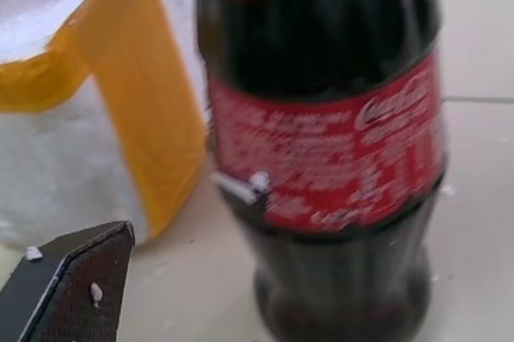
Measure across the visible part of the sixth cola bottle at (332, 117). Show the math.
Physical size ≈ 5.0 cm
Opposite edges: (212, 124), (439, 112)
Size in pixels = sqrt((439 - 212)^2 + (124 - 112)^2) = 227 px
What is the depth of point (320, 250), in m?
0.13
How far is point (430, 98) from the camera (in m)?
0.12
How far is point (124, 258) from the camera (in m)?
0.10
